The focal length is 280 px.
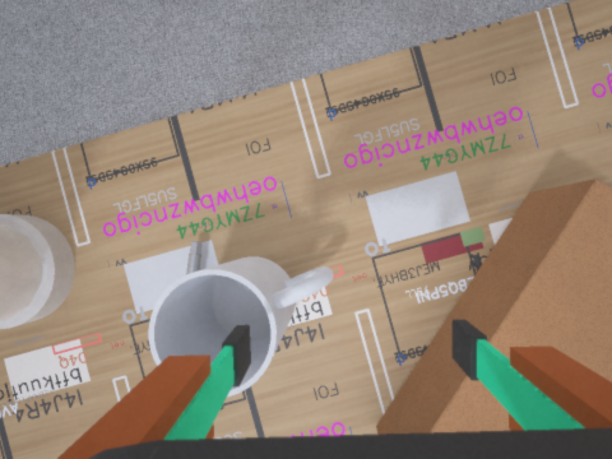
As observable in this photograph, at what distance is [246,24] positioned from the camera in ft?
2.882

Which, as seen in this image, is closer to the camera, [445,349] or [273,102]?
[445,349]

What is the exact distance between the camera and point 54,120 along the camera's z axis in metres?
0.937

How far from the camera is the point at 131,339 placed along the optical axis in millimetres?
247

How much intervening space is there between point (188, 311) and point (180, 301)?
0.057 ft

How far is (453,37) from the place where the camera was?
0.222 m

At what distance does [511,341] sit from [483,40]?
0.759 ft

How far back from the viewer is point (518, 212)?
0.212 meters

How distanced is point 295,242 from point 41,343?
0.229 meters

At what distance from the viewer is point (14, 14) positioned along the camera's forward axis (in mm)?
953

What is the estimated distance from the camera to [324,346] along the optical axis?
231 mm

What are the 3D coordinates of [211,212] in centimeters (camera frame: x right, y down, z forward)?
(-7.7, -1.4, 24.1)

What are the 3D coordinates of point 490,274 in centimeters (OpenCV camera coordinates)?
(13.8, 3.4, 19.9)

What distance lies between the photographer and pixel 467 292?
21.4 centimetres

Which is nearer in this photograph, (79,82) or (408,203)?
(408,203)

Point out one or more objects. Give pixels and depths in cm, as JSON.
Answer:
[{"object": "mug", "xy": [227, 306], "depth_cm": 23.5}, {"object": "box", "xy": [592, 310], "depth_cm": 15.5}]

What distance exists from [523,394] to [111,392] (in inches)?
11.59

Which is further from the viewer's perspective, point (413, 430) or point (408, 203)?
point (408, 203)
